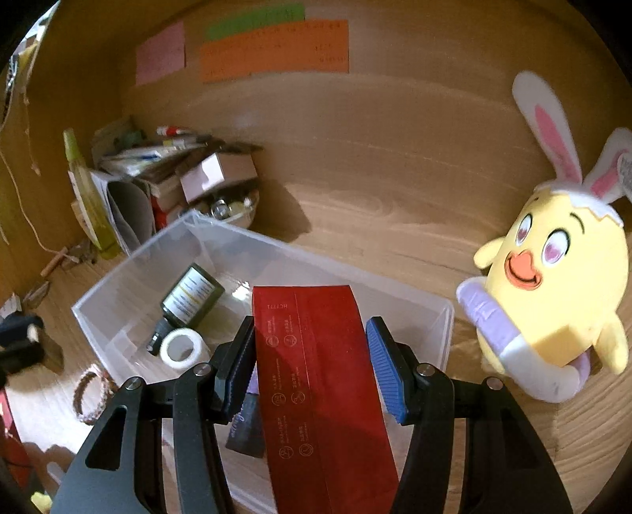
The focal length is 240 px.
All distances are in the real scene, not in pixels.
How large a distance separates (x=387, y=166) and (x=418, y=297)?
0.152m

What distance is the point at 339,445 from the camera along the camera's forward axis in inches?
3.00

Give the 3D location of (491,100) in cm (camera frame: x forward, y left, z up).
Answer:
(14.5, -17.1, 15.4)

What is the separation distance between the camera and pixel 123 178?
0.208 metres

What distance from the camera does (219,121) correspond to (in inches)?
10.92

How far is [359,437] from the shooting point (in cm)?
8.0

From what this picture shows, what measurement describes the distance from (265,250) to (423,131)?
7.57 inches

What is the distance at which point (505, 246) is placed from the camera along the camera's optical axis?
17.0 centimetres

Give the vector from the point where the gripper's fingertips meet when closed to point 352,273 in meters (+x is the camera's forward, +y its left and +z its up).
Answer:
(0.043, -0.028, 0.029)

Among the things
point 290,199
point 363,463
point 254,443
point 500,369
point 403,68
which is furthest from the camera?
point 290,199

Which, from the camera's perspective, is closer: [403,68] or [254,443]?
[254,443]

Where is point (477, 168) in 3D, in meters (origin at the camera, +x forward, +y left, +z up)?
(0.195, -0.171, 0.097)

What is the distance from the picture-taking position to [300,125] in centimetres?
24.7

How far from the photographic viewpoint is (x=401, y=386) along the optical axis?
0.069m

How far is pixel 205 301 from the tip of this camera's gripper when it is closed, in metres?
0.111

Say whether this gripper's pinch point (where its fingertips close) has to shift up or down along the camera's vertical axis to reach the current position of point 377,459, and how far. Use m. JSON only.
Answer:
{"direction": "down", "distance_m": 0.044}

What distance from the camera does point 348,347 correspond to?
108 mm

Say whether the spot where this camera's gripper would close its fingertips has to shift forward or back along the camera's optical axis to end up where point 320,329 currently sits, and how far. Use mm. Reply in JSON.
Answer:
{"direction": "back", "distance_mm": 18}

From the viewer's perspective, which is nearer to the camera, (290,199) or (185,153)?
(185,153)

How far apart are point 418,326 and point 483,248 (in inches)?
5.71

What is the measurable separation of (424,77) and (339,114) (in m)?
0.099

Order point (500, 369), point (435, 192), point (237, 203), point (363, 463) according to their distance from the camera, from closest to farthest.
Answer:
point (363, 463) → point (500, 369) → point (435, 192) → point (237, 203)

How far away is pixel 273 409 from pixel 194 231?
207 millimetres

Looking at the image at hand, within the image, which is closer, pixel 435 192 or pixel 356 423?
pixel 356 423

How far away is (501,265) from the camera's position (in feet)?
0.540

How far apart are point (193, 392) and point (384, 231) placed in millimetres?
272

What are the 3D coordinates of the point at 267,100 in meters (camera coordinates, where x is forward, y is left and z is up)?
(0.239, 0.052, 0.191)
